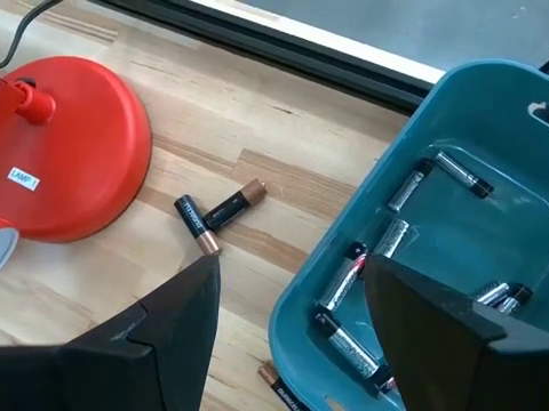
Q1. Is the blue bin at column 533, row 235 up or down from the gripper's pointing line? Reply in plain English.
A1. Shift down.

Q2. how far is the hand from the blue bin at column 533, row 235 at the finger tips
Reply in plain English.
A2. I'd put it at 9.0 inches.

